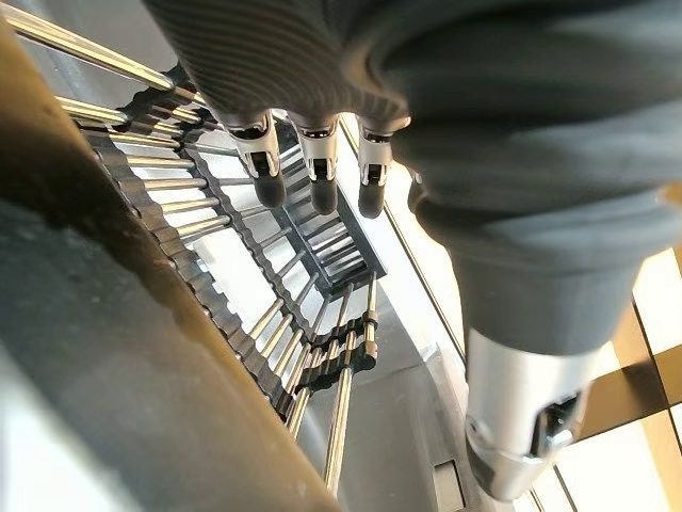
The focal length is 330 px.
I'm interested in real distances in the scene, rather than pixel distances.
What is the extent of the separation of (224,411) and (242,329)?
127mm

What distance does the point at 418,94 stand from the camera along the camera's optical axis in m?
0.055

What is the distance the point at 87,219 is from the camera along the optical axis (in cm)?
7.1

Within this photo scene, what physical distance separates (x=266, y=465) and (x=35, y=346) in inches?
2.16

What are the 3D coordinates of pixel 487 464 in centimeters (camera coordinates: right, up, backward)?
(3.7, -5.0, -8.9)

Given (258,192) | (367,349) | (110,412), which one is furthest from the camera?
(367,349)

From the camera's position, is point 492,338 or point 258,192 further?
point 258,192

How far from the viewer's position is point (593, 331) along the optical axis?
0.199 feet

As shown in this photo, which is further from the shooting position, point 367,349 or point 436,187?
point 367,349

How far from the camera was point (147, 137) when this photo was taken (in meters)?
0.201

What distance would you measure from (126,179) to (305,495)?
17.5cm

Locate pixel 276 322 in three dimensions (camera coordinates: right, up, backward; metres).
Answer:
(-0.054, -0.036, -0.252)

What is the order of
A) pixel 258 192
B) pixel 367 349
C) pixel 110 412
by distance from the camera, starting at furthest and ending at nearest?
pixel 367 349 → pixel 258 192 → pixel 110 412

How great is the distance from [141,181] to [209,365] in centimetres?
15.1

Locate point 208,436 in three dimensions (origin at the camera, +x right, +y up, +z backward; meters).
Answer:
(-0.030, -0.035, -0.073)

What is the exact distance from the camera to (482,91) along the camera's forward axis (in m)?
0.049

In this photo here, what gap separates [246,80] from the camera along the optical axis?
0.081 meters

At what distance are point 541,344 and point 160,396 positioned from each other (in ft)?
0.250

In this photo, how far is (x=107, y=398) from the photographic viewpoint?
0.200 feet

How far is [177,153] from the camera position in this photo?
0.243m

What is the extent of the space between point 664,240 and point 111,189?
0.111m

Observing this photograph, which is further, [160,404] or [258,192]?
[258,192]

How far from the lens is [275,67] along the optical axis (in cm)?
7.4
